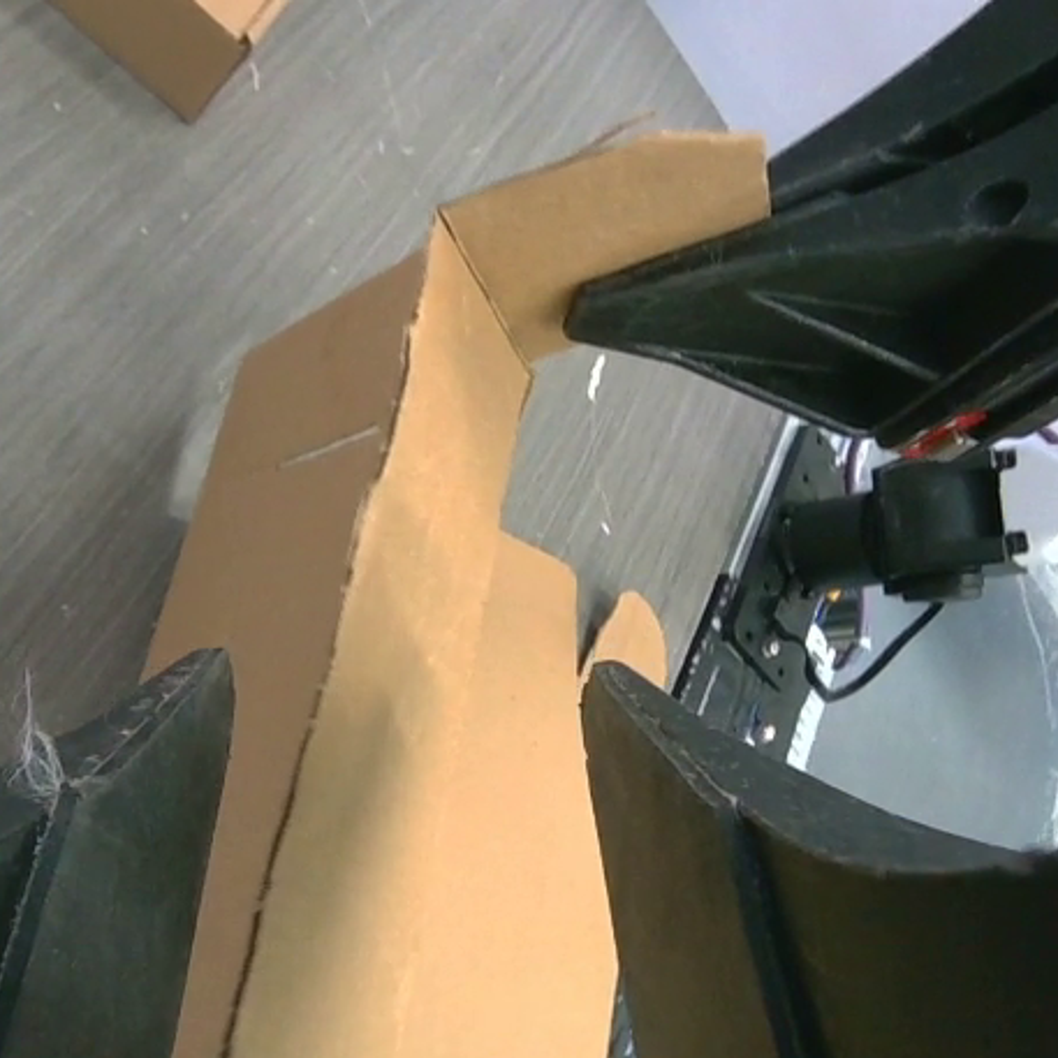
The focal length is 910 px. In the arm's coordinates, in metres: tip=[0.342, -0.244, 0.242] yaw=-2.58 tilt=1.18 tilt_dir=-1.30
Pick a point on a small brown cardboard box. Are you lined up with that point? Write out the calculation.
Small brown cardboard box: pixel (181, 47)
Spot straight below the gripper: (371, 666)
Offset right in the picture ≈ 0.018 m (as if seen from straight overhead; perspective puts the point's pixel left of the landing spot)
Offset up in the picture ≈ 0.262 m
Picture right, in the arm's axes = (cos(yaw), sin(yaw)) = (cos(-2.58), sin(-2.58)) = (-0.846, -0.533)
Picture up, in the arm's axes = (-sin(yaw), cos(yaw)) = (0.533, -0.846)
Move = offset right · picture right + offset up · picture up = 0.018 · (-0.846, -0.533) + 0.262 · (0.533, -0.846) = (0.124, -0.231) m
Goal = tip + move = (0.342, -0.244) + (0.124, -0.231) = (0.466, -0.475) m
Length of the move = √(0.124² + (-0.231)²) = 0.262 m
Lined up (within 0.02 m)? 0.262 ≥ 0.02, so no
